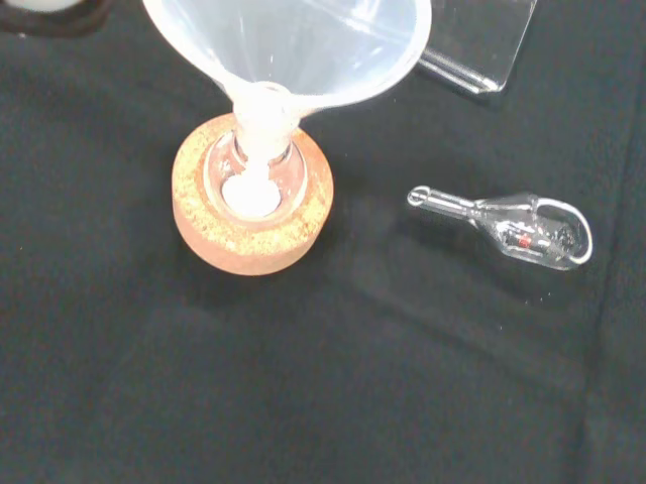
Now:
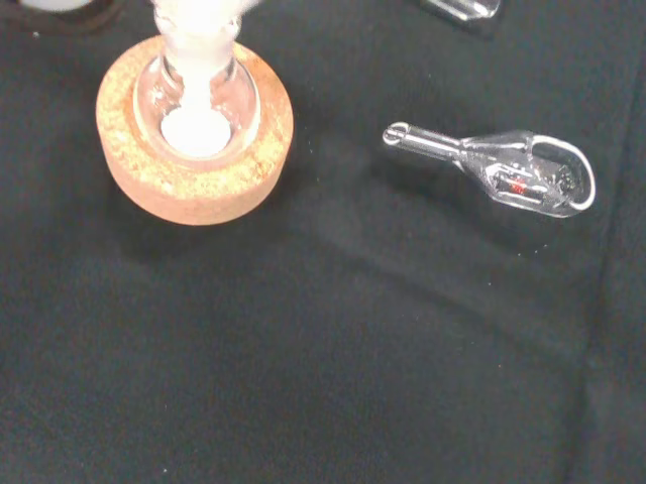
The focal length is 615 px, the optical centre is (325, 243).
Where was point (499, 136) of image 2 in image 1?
[507, 198]
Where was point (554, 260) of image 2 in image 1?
[557, 307]
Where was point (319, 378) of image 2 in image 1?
[355, 410]
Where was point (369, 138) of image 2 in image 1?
[395, 198]
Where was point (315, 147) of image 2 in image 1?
[349, 207]
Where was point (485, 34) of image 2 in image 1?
[493, 105]
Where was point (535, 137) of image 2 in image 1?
[539, 200]
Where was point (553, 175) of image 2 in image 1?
[555, 232]
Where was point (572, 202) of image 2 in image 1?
[572, 256]
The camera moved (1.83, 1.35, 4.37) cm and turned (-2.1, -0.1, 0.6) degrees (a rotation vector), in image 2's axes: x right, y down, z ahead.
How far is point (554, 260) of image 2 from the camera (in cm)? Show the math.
Same point in image 1: (557, 307)
Lens distortion: small
With the camera's turn undone = (557, 307) rotated by (2.1, 0.1, -0.6) degrees = (558, 282)
Shift in y = 282 - 260 = 22 px
Pixels from centre = 282 - 243 = 39 px
Depth = (focal length * move down - pixels from centre * move ahead) / shift = (615 * 1.35 - 39 * 4.37) / 22 = (830.25 - 170.43) / 22 = 659.82 / 22 = 30.0 cm
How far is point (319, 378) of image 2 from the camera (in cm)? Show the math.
Same point in image 1: (355, 410)
Lens distortion: small
With the camera's turn undone = (355, 410) rotated by (2.1, 0.1, -0.6) degrees = (357, 386)
Shift in x = 357 - 319 = 38 px
Pixels from centre = 357 - 325 = 32 px
Depth = (focal length * move right - pixels from centre * move ahead) / shift = (615 * 1.83 - 32 * 4.37) / 38 = (1125.45 - 139.84) / 38 = 985.61 / 38 = 25.9 cm
